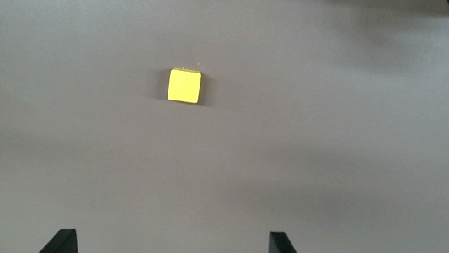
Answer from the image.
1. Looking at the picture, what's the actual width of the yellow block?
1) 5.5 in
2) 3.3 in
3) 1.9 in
3
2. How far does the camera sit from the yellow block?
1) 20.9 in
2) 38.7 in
1
